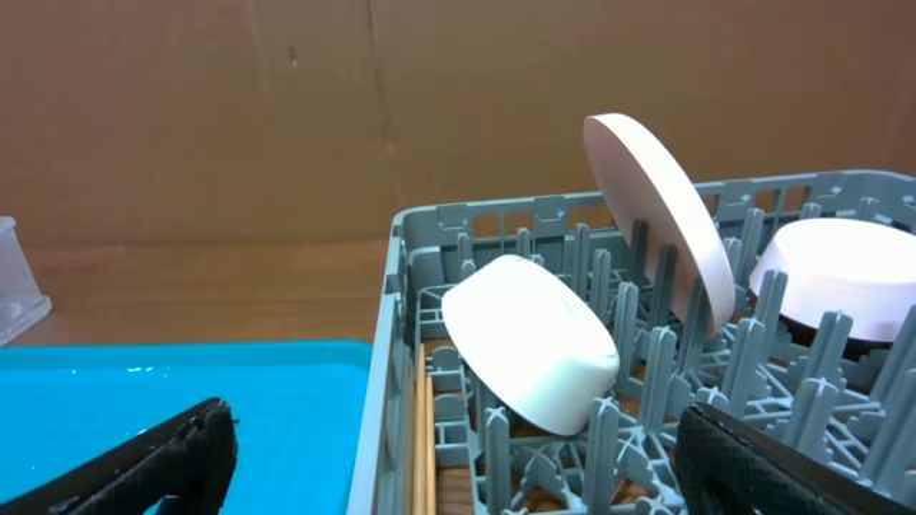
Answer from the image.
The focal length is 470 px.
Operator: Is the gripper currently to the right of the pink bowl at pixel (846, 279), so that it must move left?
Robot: nope
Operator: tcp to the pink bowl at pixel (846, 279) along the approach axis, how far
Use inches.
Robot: 8.1 inches
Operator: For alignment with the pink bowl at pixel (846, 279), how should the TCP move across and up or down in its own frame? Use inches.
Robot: 10.4 inches to the right, 2.9 inches down
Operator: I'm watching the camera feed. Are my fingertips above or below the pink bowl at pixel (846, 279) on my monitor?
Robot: below
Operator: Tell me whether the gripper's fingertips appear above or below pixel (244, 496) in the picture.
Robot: above
